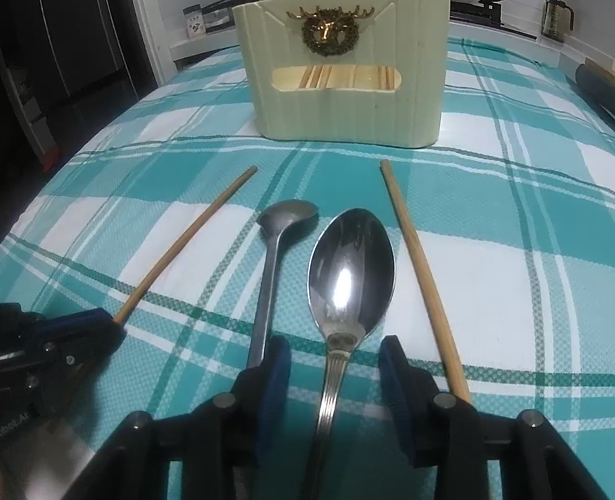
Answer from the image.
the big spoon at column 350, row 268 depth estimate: 12.6 centimeters
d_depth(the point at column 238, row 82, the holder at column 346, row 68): 21.6 centimeters
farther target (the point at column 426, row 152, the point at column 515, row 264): the point at column 426, row 152
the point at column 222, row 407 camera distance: 7.3 centimeters
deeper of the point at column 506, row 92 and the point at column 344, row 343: the point at column 506, row 92
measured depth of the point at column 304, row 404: 11.0 centimeters
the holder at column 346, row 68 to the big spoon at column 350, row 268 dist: 14.5 centimeters
